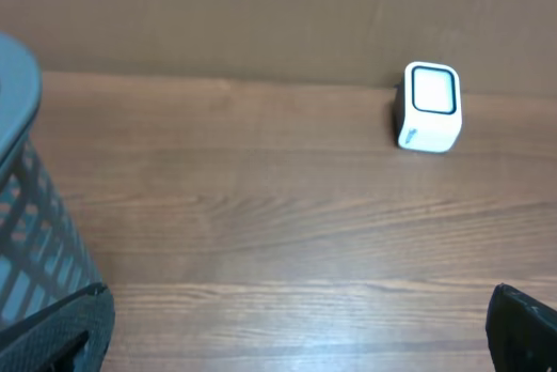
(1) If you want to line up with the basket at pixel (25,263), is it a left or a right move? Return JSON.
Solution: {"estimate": "left"}
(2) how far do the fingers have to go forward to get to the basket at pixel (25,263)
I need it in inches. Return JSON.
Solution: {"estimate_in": 3.4}
